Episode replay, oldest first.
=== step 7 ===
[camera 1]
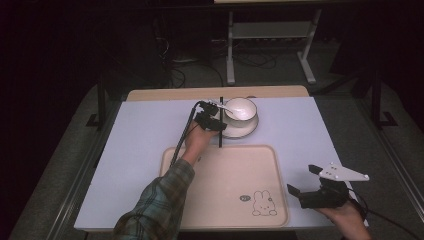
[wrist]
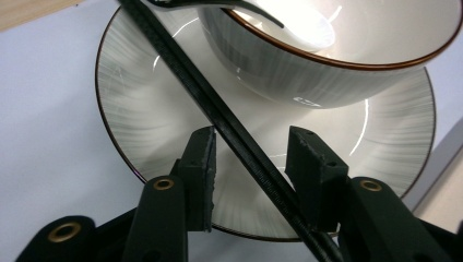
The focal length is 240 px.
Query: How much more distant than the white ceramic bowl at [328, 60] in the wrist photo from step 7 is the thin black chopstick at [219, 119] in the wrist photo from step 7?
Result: The depth of the thin black chopstick at [219, 119] in the wrist photo from step 7 exceeds that of the white ceramic bowl at [328, 60] in the wrist photo from step 7 by 2.4 cm.
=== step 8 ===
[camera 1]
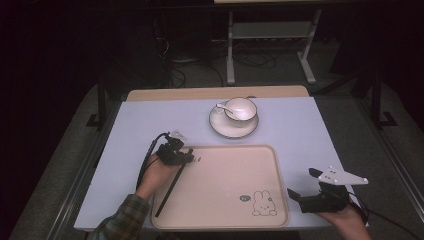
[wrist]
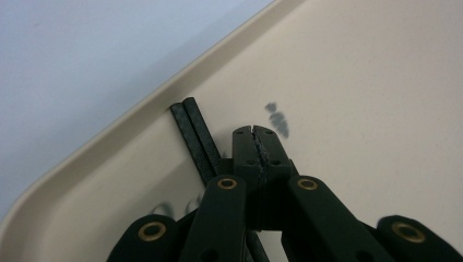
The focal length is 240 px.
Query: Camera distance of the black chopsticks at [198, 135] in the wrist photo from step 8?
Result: Measured from the camera, the black chopsticks at [198, 135] in the wrist photo from step 8 is 11.7 cm away.
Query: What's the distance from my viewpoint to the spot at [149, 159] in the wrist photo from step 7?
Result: Seen from the camera, the spot at [149, 159] in the wrist photo from step 7 lies at a depth of 11.0 cm.
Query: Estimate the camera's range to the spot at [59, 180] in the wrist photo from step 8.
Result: Measured from the camera, the spot at [59, 180] in the wrist photo from step 8 is 9.8 cm away.
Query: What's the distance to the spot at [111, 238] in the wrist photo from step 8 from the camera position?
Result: From the lens, the spot at [111, 238] in the wrist photo from step 8 is about 10.0 cm away.
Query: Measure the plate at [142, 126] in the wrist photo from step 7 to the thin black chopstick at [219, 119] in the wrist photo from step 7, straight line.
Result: The thin black chopstick at [219, 119] in the wrist photo from step 7 lies at a distance from the plate at [142, 126] in the wrist photo from step 7 of about 4.6 cm.
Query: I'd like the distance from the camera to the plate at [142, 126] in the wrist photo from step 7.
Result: The camera is separated from the plate at [142, 126] in the wrist photo from step 7 by 12.1 cm.
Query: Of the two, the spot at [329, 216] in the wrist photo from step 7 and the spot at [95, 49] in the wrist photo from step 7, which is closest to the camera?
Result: Looking at the spot at [329, 216] in the wrist photo from step 7 and the spot at [95, 49] in the wrist photo from step 7, the camera sits closer to the spot at [329, 216] in the wrist photo from step 7.
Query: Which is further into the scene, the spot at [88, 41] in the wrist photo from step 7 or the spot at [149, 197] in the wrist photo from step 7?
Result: Measured from the camera, the farther of the spot at [88, 41] in the wrist photo from step 7 and the spot at [149, 197] in the wrist photo from step 7 is the spot at [88, 41] in the wrist photo from step 7.
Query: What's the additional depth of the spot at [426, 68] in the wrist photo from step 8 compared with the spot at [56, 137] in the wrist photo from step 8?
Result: The depth offset of the spot at [426, 68] in the wrist photo from step 8 relative to the spot at [56, 137] in the wrist photo from step 8 is 4.4 cm.
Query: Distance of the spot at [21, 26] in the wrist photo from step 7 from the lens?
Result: The spot at [21, 26] in the wrist photo from step 7 appears at a camera distance of 15.6 cm.
